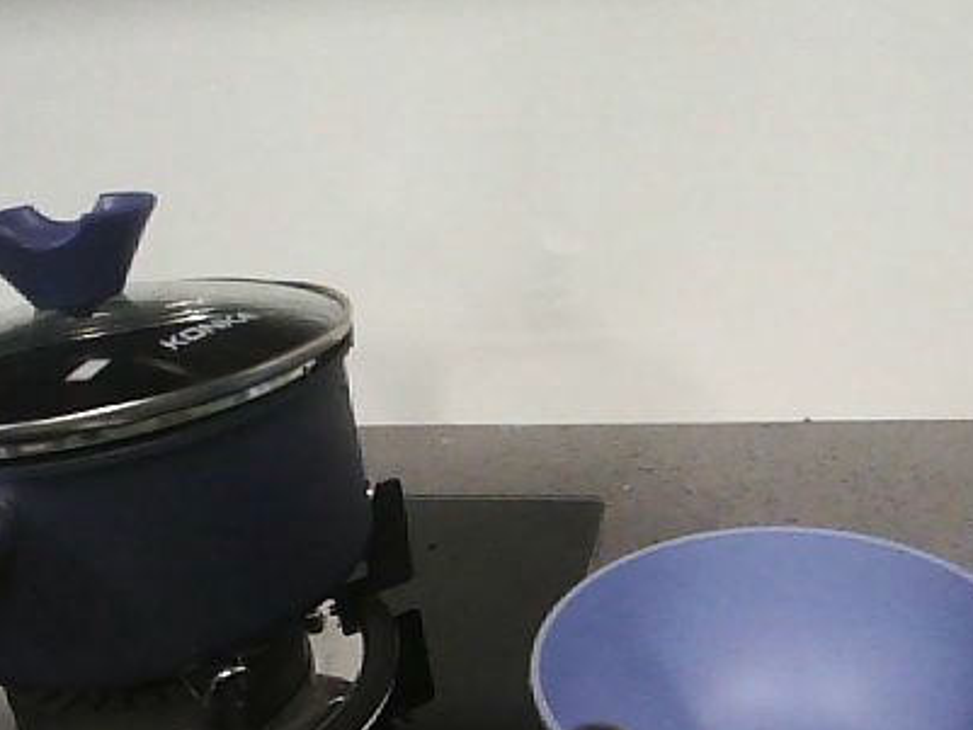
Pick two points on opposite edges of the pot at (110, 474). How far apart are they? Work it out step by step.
Actual size ≈ 14.9 cm
Opposite edges: (77, 221), (77, 685)
Size in the image = 685 - 221 = 464 px
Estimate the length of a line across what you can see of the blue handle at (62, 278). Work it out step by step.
Actual size ≈ 2.9 cm
Opposite edges: (54, 221), (67, 312)
Size in the image = √((67 - 54)² + (312 - 221)²) = 92 px
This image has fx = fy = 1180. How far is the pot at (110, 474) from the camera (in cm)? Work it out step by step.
Depth = focal length · actual size / size in the image = 1180 · 14.9 / 464 = 37.9 cm
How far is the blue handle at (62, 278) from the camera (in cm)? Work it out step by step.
Depth = focal length · actual size / size in the image = 1180 · 2.9 / 92 = 37.2 cm
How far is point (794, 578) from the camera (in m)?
0.42
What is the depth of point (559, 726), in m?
0.35
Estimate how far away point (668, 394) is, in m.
0.68
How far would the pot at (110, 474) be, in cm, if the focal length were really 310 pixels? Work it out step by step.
Depth = focal length · actual size / size in the image = 310 · 14.9 / 464 = 10.0 cm
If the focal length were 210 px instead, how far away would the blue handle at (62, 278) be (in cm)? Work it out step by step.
Depth = focal length · actual size / size in the image = 210 · 2.9 / 92 = 6.6 cm
